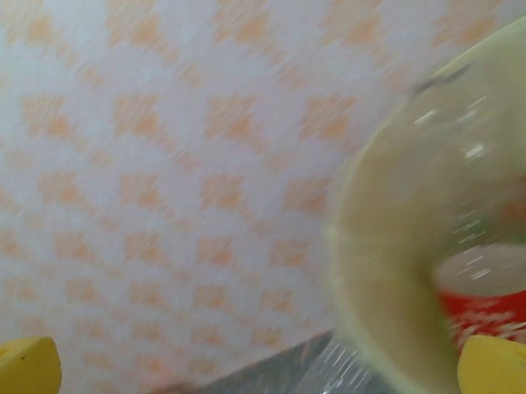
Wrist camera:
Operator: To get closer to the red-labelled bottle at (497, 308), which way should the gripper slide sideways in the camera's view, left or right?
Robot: Right
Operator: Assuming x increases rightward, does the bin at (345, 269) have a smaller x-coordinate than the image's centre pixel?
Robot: No
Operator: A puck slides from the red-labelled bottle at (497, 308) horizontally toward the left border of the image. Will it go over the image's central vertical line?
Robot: Yes
